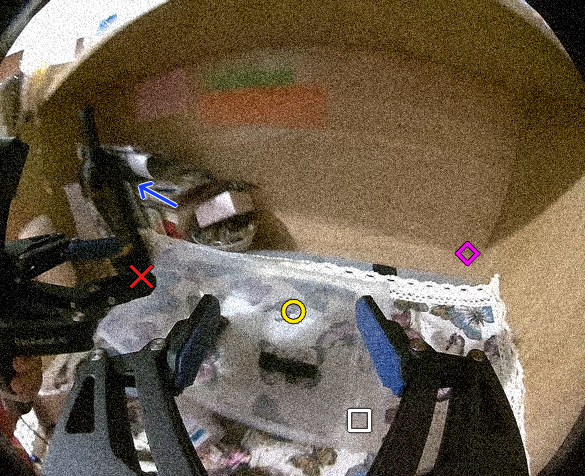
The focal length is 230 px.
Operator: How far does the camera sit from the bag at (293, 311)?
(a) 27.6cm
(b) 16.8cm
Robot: a
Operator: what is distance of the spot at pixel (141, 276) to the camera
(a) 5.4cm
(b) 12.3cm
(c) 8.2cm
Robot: b
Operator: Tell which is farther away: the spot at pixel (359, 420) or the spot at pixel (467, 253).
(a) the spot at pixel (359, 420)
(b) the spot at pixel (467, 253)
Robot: b
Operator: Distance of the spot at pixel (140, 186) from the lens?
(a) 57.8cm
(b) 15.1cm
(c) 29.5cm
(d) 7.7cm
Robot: c
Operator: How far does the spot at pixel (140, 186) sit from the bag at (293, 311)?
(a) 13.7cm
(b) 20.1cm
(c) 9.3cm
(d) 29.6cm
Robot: d
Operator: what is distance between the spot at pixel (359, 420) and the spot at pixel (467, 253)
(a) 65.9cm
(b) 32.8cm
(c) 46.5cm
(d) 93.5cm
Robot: b
